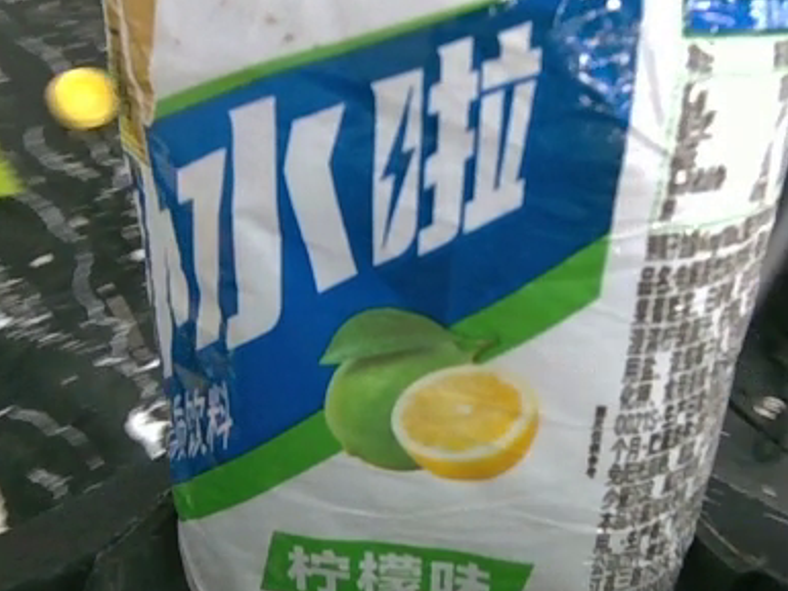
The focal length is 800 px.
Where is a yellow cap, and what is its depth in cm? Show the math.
Location: (78, 93)
Edges: (74, 71), (89, 128)
Span in the image = √((89 - 74)² + (128 - 71)²) = 59 px
Real span ≈ 3.2 cm
Distance from the camera = focal length × real span / span in the image = 800 × 3.2 / 59 = 43.4 cm
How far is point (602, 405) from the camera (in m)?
0.066
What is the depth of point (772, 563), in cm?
7.6
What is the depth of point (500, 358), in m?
0.064
